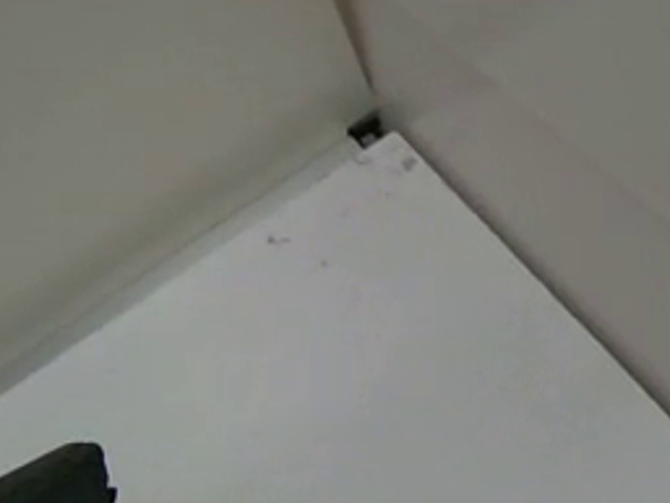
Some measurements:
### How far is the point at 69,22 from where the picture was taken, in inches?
~22.8 inches.

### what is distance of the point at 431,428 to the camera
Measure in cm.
~56.4 centimeters.

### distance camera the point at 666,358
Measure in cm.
~50.7 centimeters.

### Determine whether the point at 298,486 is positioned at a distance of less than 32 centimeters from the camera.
No.

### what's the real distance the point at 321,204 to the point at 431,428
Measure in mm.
~187 millimeters.

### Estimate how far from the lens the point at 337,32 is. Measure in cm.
~67.7 centimeters.

